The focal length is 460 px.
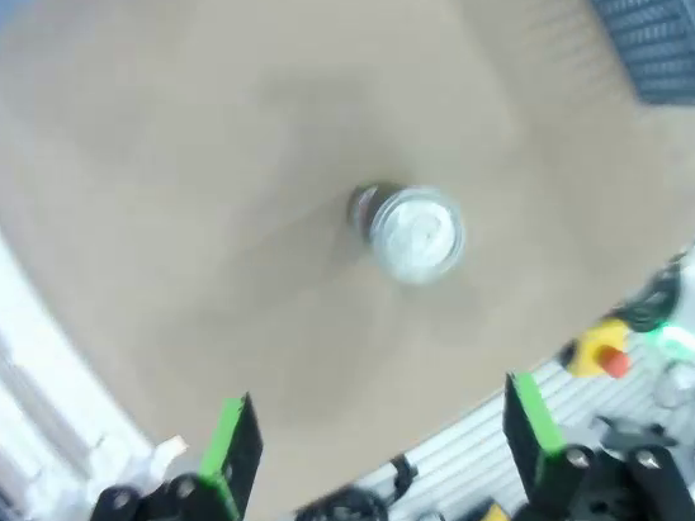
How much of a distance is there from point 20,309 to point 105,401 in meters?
0.125

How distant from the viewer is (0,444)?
39.5cm

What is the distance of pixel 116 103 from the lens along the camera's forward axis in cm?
35.1

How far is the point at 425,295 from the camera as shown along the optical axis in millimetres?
424

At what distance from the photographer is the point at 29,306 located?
1.216 ft

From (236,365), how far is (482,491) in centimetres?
48.4

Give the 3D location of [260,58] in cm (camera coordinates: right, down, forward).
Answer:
(-7.5, -17.1, 35.9)

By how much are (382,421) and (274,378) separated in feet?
0.392

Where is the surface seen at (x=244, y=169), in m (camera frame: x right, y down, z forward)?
(-0.088, -0.078, 0.379)

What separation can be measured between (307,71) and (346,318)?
22.3 centimetres

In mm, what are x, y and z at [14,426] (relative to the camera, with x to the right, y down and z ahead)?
(-373, 181, 392)

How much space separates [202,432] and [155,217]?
217 millimetres

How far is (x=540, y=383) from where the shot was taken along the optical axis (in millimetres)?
624

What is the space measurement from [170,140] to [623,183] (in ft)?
1.478

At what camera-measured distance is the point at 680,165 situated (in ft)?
1.409

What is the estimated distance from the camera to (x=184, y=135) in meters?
0.366

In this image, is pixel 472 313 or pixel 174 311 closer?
pixel 174 311

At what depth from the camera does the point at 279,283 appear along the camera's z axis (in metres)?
0.405

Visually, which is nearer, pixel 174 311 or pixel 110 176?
pixel 110 176

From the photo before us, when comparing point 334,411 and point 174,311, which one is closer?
point 174,311

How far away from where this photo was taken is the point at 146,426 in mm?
417
